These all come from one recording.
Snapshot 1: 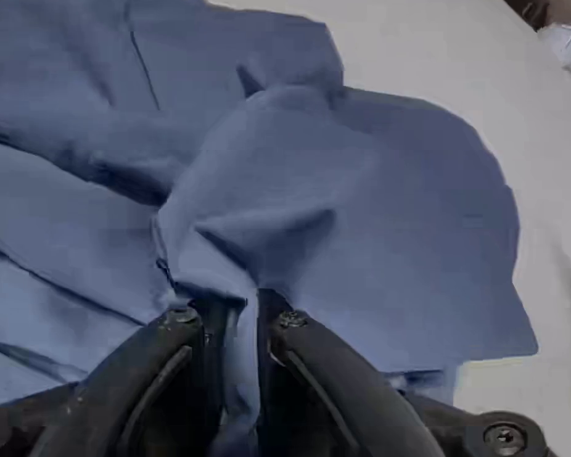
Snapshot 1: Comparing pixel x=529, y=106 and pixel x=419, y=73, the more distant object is pixel x=529, y=106.
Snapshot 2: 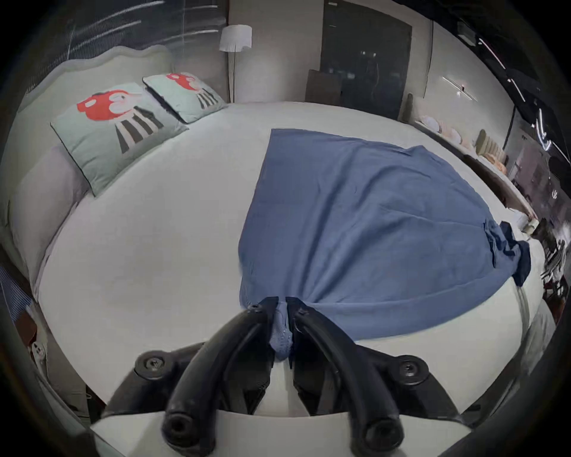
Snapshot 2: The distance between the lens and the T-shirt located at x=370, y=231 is 191 mm.
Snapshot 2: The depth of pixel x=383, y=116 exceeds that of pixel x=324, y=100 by 720 mm.
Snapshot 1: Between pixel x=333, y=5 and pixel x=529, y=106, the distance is 230 mm.
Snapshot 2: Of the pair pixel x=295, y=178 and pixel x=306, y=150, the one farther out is pixel x=306, y=150.
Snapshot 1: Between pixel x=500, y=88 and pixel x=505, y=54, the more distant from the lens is pixel x=505, y=54.
